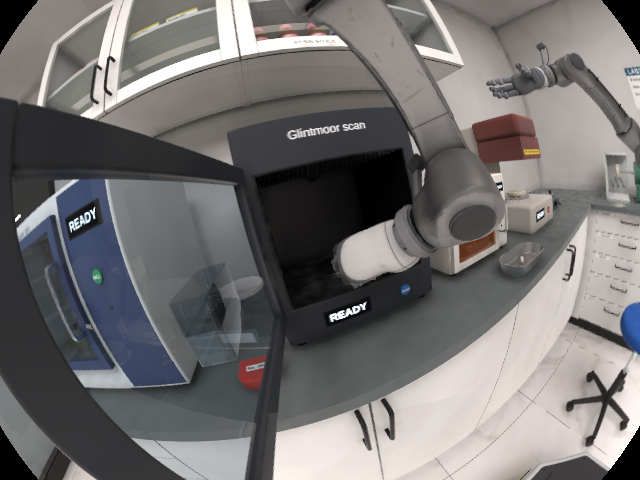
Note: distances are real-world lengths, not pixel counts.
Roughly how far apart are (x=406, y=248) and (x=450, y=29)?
173.8cm

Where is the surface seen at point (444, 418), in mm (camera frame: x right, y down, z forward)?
(347, 498, 411)

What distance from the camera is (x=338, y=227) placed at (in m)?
0.668

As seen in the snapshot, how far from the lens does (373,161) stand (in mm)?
512

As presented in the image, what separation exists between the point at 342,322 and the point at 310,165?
0.303 m

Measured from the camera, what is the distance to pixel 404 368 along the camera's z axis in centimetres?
29.0

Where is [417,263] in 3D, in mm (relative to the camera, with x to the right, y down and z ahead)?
(209, 50, 446)

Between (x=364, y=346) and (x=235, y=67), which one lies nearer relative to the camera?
(x=364, y=346)

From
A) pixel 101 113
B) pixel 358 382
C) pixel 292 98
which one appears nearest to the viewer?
pixel 358 382

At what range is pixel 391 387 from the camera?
27.6 cm

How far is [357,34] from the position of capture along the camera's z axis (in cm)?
12.4

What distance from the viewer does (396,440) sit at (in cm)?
37.3

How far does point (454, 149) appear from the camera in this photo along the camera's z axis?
18.7 cm

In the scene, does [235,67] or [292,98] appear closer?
[235,67]

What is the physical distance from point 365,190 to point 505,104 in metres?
1.569

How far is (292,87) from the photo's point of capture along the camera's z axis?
0.647 m

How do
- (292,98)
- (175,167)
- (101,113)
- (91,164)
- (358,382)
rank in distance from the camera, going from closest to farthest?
(91,164)
(175,167)
(358,382)
(101,113)
(292,98)

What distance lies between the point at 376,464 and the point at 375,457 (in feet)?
0.229

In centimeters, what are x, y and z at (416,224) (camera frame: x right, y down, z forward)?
(10.0, -1.6, 21.7)

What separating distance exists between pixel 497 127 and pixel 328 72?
25.84 inches

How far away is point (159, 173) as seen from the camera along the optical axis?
0.349 ft

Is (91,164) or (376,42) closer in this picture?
(91,164)

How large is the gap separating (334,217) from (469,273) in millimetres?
420
